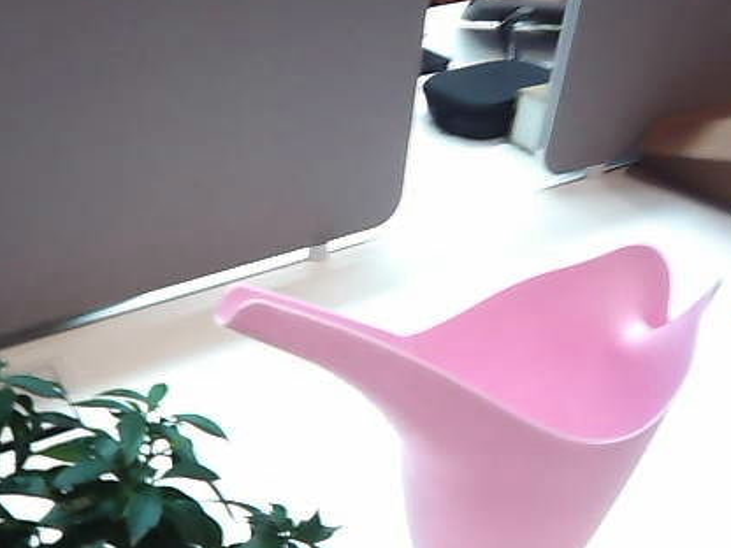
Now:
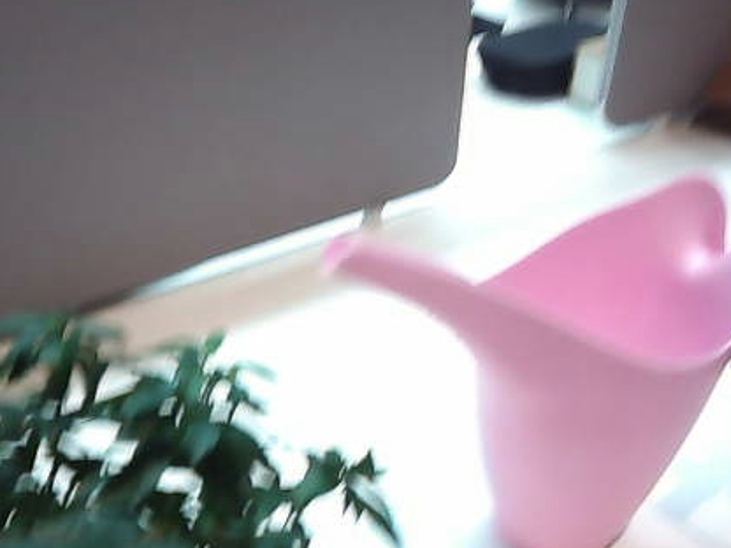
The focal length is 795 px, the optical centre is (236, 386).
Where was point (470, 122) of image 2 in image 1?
[415, 161]
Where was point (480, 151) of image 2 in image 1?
[425, 190]
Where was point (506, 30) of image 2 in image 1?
[452, 65]
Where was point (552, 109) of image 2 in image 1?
[495, 150]
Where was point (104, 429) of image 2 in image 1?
[36, 497]
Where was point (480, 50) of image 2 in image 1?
[426, 90]
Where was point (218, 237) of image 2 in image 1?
[164, 267]
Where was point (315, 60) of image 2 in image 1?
[266, 95]
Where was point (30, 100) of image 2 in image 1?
out of view
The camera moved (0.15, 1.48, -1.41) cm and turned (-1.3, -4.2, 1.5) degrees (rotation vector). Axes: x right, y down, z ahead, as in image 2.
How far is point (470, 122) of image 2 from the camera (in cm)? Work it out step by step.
In image 1: (415, 161)
Lens distortion: small
With the camera's turn undone = (415, 161) rotated by (1.3, 4.2, -1.5) degrees = (472, 131)
Parallax in y = 131 - 122 = 9 px, too small to triangulate
Estimated depth: about 105.0 cm
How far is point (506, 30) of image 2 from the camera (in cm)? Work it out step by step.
In image 1: (452, 65)
Lens distortion: small
With the camera's turn undone = (452, 65) rotated by (1.3, 4.2, -1.5) degrees = (509, 30)
Parallax in x = 509 - 506 = 3 px, too small to triangulate
Estimated depth: about 115.3 cm
